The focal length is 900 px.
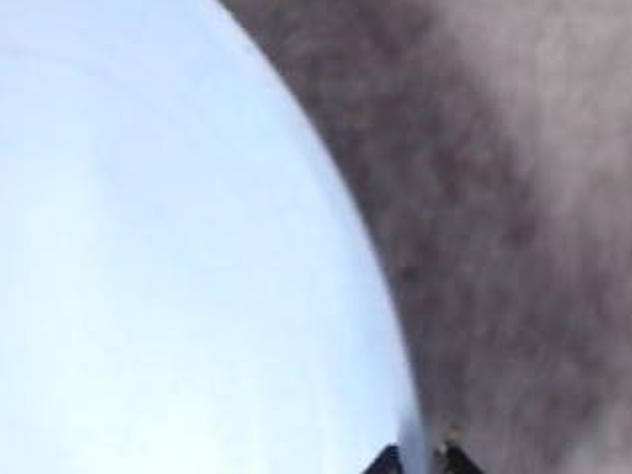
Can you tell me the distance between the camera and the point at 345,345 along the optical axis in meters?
0.144

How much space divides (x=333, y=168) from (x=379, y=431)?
42 mm

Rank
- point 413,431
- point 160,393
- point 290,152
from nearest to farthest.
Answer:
point 413,431 < point 290,152 < point 160,393

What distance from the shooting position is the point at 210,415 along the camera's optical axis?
0.160 m

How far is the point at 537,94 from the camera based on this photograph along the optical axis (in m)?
0.132

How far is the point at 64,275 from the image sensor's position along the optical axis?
0.566 ft

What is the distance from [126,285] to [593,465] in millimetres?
87

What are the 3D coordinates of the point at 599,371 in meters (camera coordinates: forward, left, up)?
(0.132, -0.043, -0.020)

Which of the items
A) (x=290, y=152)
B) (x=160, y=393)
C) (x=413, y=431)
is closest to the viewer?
(x=413, y=431)

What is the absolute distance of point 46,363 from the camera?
0.578 ft

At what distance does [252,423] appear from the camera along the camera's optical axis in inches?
6.13

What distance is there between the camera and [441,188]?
14.1 cm

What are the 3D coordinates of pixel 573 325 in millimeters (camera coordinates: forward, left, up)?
(133, -39, -13)

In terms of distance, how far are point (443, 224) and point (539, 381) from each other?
1.15 inches

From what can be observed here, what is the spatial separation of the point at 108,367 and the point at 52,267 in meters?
0.021

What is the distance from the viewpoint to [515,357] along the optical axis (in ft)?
0.453

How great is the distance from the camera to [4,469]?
182 mm

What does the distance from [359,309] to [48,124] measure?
68 mm

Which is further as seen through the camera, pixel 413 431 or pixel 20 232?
pixel 20 232

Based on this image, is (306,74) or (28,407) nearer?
(306,74)

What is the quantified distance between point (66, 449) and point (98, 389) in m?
0.015

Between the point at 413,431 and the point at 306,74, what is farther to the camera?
the point at 306,74

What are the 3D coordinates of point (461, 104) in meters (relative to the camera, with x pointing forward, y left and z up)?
(0.138, -0.022, 0.020)
